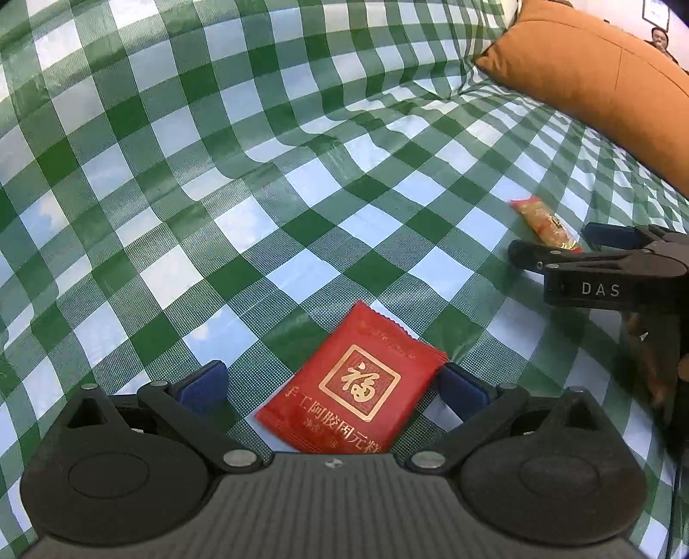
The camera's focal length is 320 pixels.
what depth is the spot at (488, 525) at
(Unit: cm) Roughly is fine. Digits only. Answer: 4
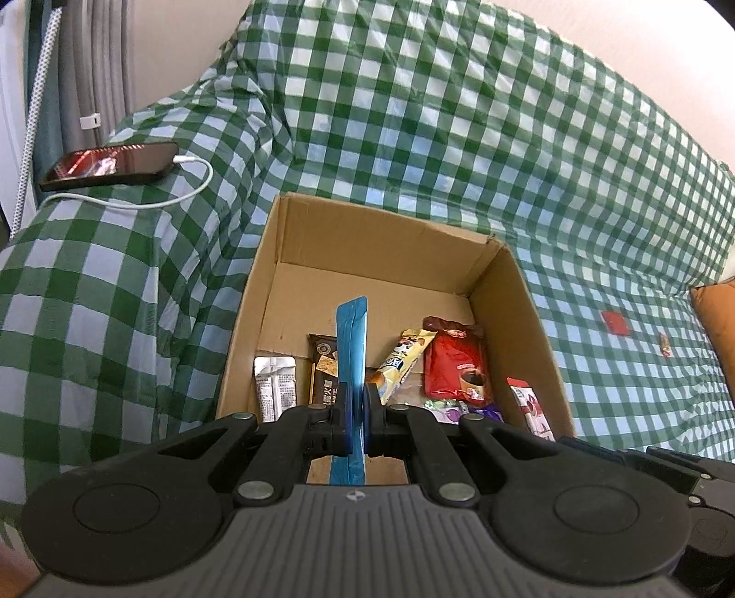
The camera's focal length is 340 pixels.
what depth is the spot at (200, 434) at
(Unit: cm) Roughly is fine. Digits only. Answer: 8
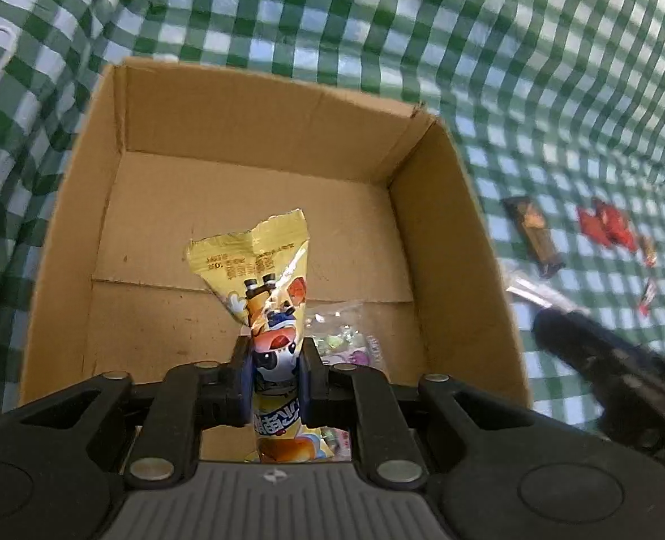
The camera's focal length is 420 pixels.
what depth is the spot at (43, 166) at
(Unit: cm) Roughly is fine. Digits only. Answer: 31
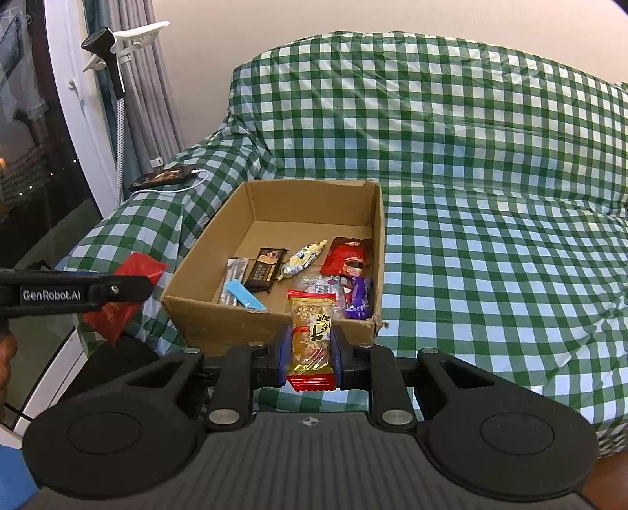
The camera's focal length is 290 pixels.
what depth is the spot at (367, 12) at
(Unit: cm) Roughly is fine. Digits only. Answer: 65
